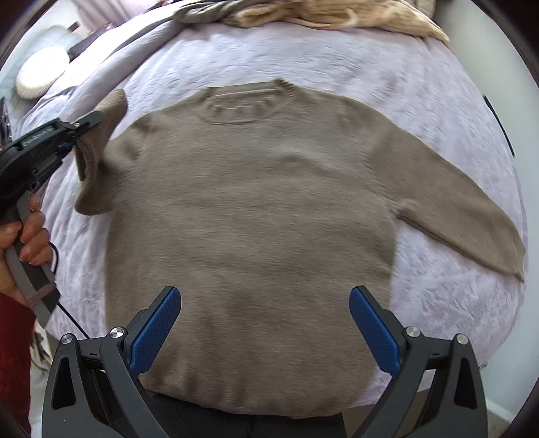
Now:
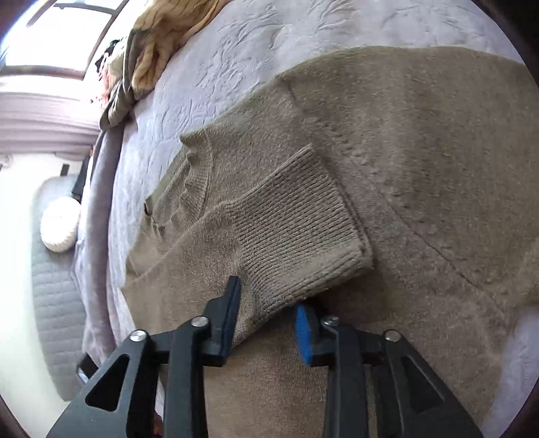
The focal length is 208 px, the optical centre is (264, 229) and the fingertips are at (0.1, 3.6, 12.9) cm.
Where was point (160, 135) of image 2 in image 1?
[248, 62]
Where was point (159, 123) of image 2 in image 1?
[251, 55]
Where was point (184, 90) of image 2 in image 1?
[285, 56]
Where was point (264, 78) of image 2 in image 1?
[335, 91]
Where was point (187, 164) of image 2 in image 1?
[271, 91]
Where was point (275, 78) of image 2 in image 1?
[343, 97]
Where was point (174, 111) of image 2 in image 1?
[271, 60]
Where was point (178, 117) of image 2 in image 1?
[272, 65]
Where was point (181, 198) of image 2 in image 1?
[255, 103]
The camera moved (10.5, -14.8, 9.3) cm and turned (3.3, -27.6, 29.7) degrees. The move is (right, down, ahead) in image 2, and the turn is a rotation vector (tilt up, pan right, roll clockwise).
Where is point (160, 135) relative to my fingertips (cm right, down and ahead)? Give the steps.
Match in image 1: (248, 62)
Lens distortion: too large to triangulate
Depth by eye: about 22.7 cm
Right of the camera: about -13.6 cm
Down from the camera: about -12.4 cm
Offset = (right, down, depth) - fingertips = (-13.6, -12.4, 22.7) - (0.1, 3.6, 12.9) = (-13.7, -16.0, 9.8) cm
Between the fingers? no
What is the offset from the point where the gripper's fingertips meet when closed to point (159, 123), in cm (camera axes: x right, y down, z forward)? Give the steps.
Match in image 1: (251, 55)
Lens distortion: too large to triangulate
Depth by eye: about 23.1 cm
Right of the camera: about -14.5 cm
Down from the camera: about -14.7 cm
Offset = (right, down, depth) - fingertips = (-14.5, -14.7, 23.1) - (0.1, 3.6, 12.9) = (-14.6, -18.3, 10.2) cm
Between the fingers? no
